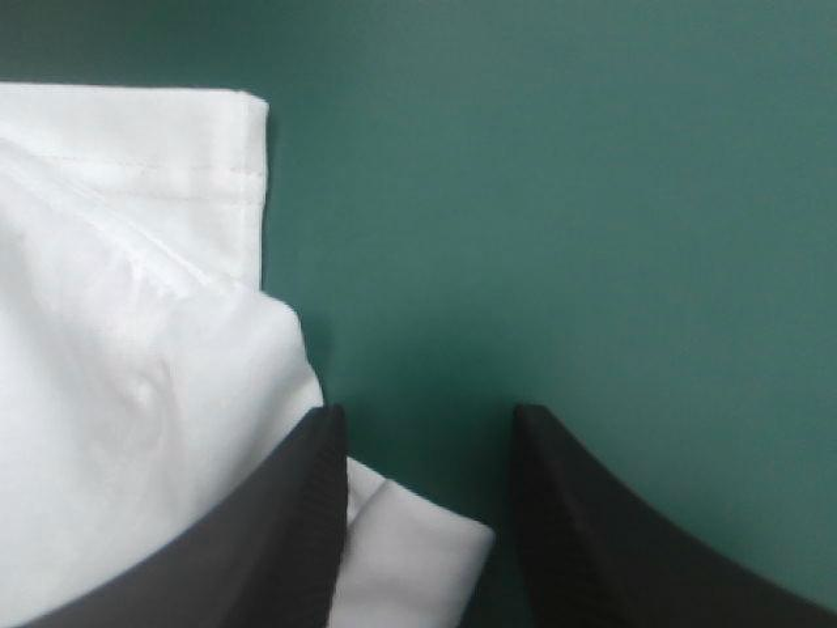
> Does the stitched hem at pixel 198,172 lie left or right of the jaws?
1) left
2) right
1
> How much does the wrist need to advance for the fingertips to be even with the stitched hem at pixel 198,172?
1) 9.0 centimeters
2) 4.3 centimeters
2
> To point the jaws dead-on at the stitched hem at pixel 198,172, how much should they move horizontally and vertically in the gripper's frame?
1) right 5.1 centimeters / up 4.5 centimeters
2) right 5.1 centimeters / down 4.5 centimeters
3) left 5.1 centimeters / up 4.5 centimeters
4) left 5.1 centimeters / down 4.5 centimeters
3
